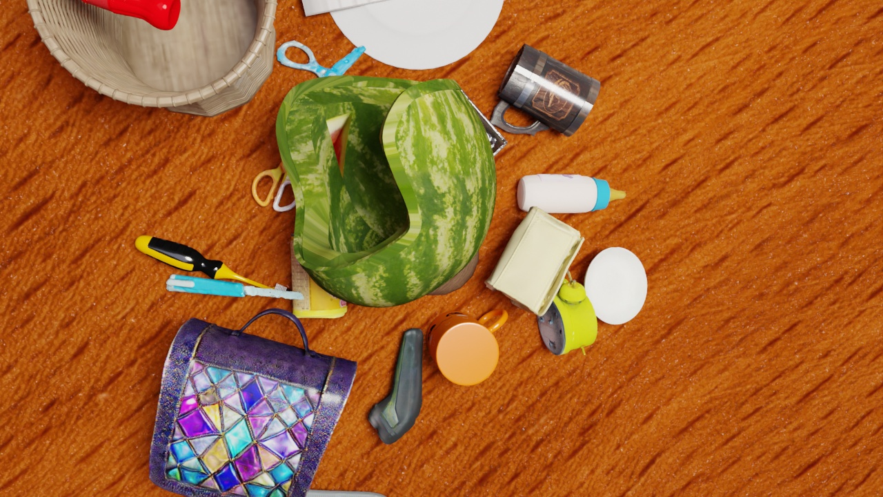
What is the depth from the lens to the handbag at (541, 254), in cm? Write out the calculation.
Edges: (562, 221), (515, 304)
Real size across the view ≈ 12.2 cm
Size in pixels = √((562 − 515)² + (304 − 221)²) = 95 px
Focal length ≈ 630 px
Depth = focal length × real size / size in pixels = 630 × 12.2 / 95 = 80.9 cm
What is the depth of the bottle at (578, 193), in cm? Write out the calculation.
Edges: (516, 193), (626, 193)
Real size across the view ≈ 14.6 cm
Size in pixels = 626 − 516 = 110 px
Depth = focal length × real size / size in pixels = 630 × 14.6 / 110 = 83.6 cm
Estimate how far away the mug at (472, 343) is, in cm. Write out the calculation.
Edges: (428, 347), (498, 347)
Real size across the view ≈ 9.0 cm
Size in pixels = 498 − 428 = 70 px
Depth = focal length × real size / size in pixels = 630 × 9.0 / 70 = 81.0 cm
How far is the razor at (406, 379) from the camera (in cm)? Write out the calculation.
Edges: (423, 334), (379, 437)
Real size across the view ≈ 14.5 cm
Size in pixels = √((423 − 379)² + (437 − 334)²) = 112 px
Depth = focal length × real size / size in pixels = 630 × 14.5 / 112 = 81.6 cm
